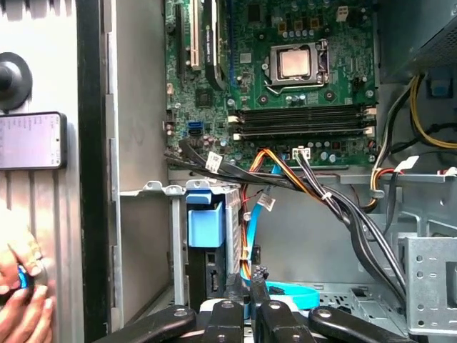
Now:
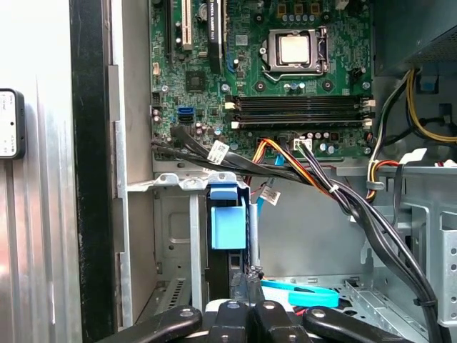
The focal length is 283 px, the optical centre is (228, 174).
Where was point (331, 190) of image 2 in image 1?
[323, 197]
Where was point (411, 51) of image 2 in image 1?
[406, 58]
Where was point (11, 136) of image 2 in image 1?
[56, 150]
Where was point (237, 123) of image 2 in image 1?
[238, 135]
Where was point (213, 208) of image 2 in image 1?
[191, 211]
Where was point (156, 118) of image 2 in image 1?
[169, 133]
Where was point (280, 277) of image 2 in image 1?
[288, 282]
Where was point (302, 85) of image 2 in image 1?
[302, 96]
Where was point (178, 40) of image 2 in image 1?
[187, 62]
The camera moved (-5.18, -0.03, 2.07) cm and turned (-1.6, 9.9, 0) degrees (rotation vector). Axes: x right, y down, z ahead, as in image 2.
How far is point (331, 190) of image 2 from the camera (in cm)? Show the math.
Same point in image 1: (323, 197)
Lens distortion: small
Corrected for the turn = (323, 197) rotated by (1.6, -9.9, 0) degrees = (271, 188)
Parallax in x = 271 - 331 = -60 px
Pixels from centre = 271 - 228 = 43 px
Depth = (focal length * move right - pixels from centre * move ahead) / parallax = (283 * (-5.18) - 43 * 2.07) / (-60) = (-1465.94 - 89.01) / (-60) = -1554.95 / (-60) = 25.9 cm
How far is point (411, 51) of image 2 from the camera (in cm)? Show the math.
Same point in image 1: (406, 58)
Lens distortion: small
Corrected for the turn = (406, 58) rotated by (1.6, -9.9, 0) degrees = (345, 59)
Parallax in x = 345 - 411 = -66 px
Pixels from centre = 345 - 228 = 117 px
Depth = (focal length * move right - pixels from centre * move ahead) / parallax = (283 * (-5.18) - 117 * 2.07) / (-66) = (-1465.94 - 242.19) / (-66) = -1708.13 / (-66) = 25.9 cm
